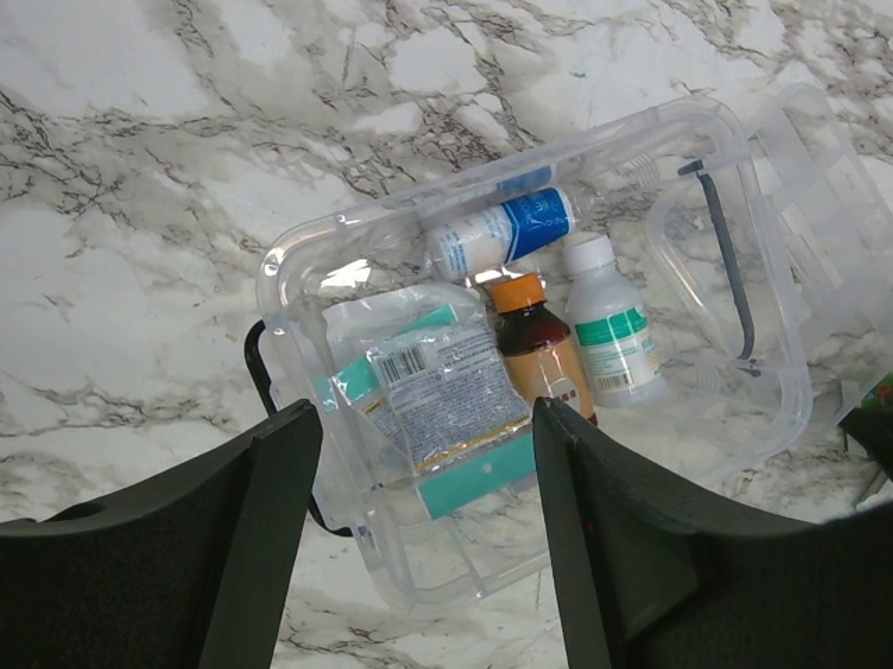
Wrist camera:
The arm's lateral step to align the jaws with the blue-capped bottle at pixel (491, 237) is 3.1 cm to the right.
The gap between the jaw tips and the white bottle at pixel (606, 314) is about 19.2 cm.
Horizontally, the orange cap at pixel (516, 293) is offset from the gripper to the right.
Looking down the gripper's axis, the fingertips are behind the orange cap at pixel (516, 293) by 13.7 cm.
Along where the gripper points, the separation between its tips and the blue-capped bottle at pixel (491, 237) is 15.7 cm.
